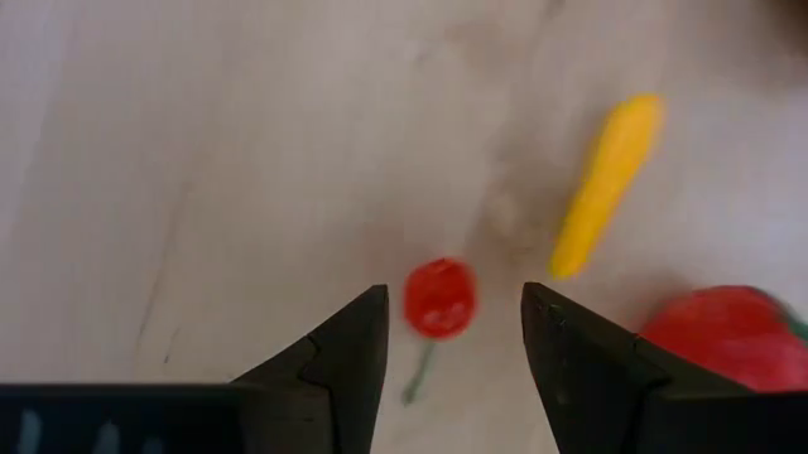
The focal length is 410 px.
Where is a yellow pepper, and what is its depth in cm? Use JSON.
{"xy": [606, 183], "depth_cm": 12.7}
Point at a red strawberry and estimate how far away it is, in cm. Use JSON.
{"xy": [731, 339], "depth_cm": 11.1}
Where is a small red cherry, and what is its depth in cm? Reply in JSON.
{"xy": [439, 299], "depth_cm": 11.2}
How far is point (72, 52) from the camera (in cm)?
12.0
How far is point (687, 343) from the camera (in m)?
0.118
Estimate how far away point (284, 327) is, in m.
0.131
